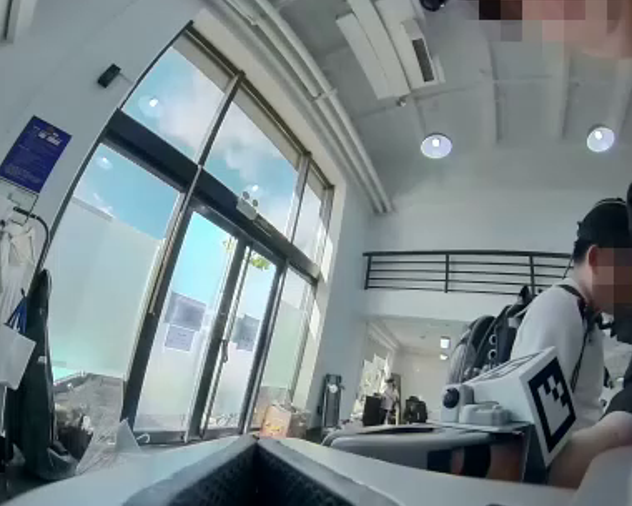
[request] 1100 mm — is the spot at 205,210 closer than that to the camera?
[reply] no
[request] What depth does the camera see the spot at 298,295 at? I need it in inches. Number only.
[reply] 149.5
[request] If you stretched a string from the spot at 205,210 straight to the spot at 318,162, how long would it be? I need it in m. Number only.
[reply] 2.718
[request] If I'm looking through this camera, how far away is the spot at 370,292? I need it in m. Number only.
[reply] 5.020
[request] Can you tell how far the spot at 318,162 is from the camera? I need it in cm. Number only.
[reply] 460.3
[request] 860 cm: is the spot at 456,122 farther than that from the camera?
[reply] no
